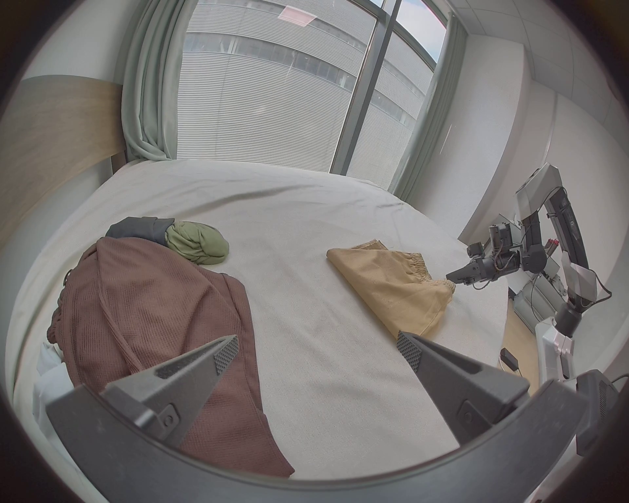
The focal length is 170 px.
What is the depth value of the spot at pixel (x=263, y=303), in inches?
Around 10.1 in

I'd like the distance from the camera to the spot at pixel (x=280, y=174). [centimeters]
Around 91.4 cm

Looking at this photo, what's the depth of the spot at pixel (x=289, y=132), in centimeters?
Around 110.7 cm

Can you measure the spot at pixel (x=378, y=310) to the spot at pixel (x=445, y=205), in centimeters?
Around 202.5 cm

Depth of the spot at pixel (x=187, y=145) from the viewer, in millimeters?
Around 827 mm

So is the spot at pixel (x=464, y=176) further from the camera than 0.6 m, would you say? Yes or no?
Yes

